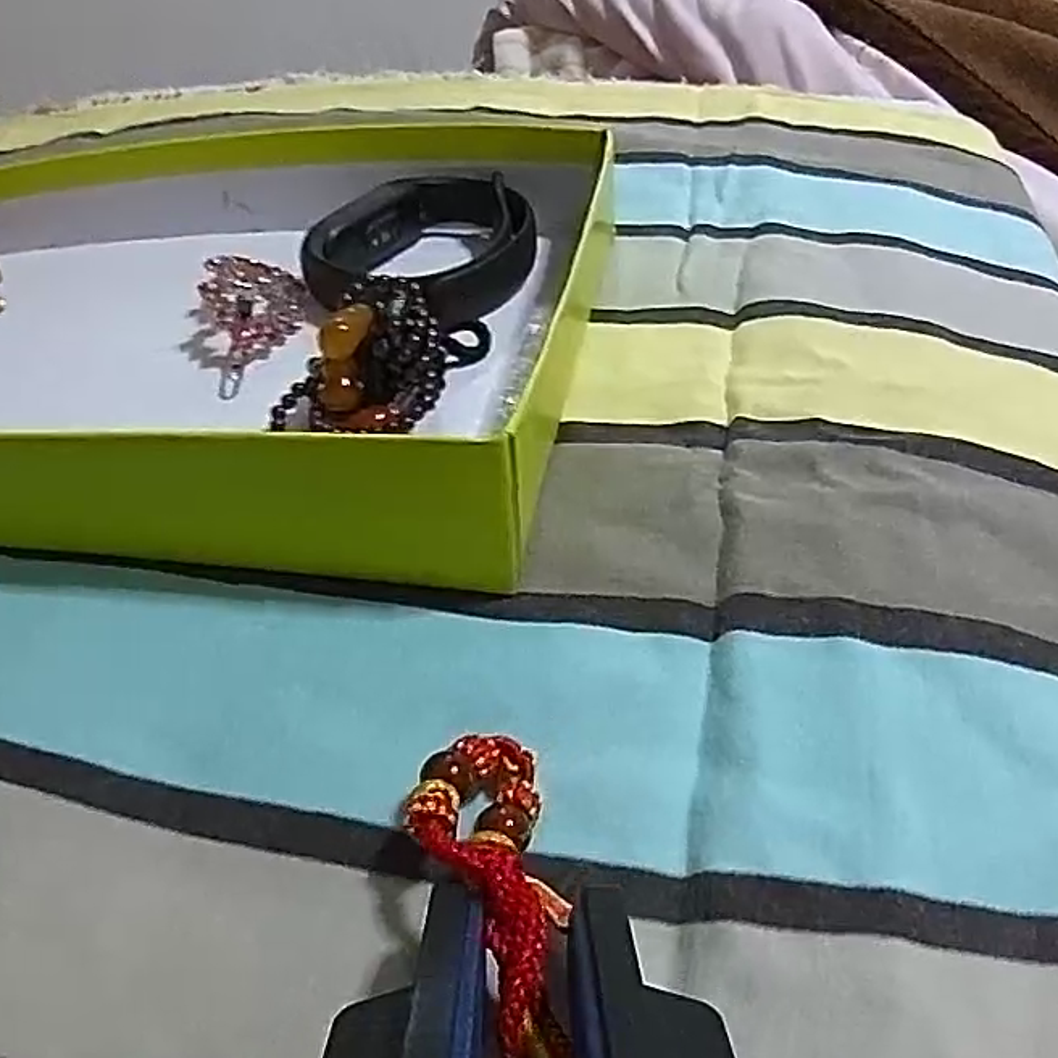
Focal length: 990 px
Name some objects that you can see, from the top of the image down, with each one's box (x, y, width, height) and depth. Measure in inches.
- black fitness band: [302, 174, 235, 182]; 9.4 in
- dark beaded bracelet: [269, 281, 213, 151]; 7.6 in

